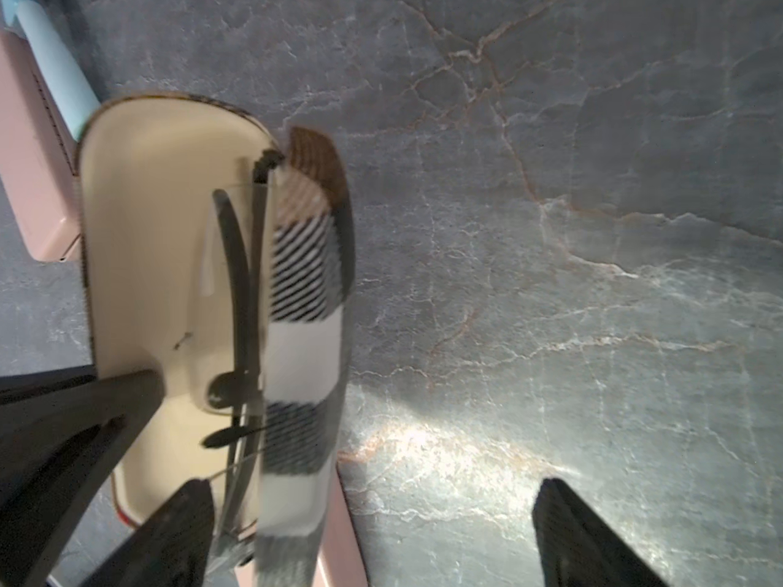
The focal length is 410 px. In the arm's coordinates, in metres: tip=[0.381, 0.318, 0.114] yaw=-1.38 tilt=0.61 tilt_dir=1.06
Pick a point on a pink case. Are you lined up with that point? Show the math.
Pink case: at (32, 147)
Where the gripper would land if lowered straight down: (477, 376)
Offset right in the picture ≈ -0.303 m
Offset up in the picture ≈ 0.114 m
Picture right, in the arm's axes = (cos(yaw), sin(yaw)) = (cos(-1.38), sin(-1.38)) = (0.190, -0.982)
Picture up, in the arm's axes = (-sin(yaw), cos(yaw)) = (0.982, 0.190)
Move = offset right · picture right + offset up · picture up = -0.303 · (0.190, -0.982) + 0.114 · (0.982, 0.190) = (0.054, 0.319) m
Goal = tip + move = (0.381, 0.318) + (0.054, 0.319) = (0.435, 0.637) m
Length of the move = √(0.054² + 0.319²) = 0.324 m
Lined up (within 0.02 m)? 0.324 ≥ 0.02, so no
